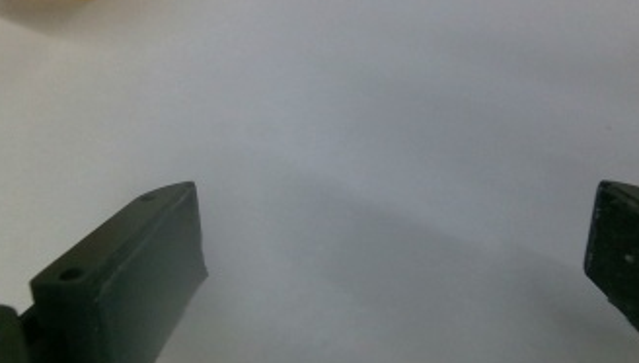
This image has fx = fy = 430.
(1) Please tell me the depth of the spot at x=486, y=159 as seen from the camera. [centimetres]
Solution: 13.1 cm
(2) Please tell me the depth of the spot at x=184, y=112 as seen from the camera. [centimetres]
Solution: 16.6 cm
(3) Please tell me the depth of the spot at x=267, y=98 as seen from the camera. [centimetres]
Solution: 16.0 cm
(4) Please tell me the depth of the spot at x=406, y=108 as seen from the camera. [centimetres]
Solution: 14.5 cm
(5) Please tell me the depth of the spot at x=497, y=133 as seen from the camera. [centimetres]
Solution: 13.4 cm
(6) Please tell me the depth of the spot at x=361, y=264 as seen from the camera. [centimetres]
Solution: 12.6 cm
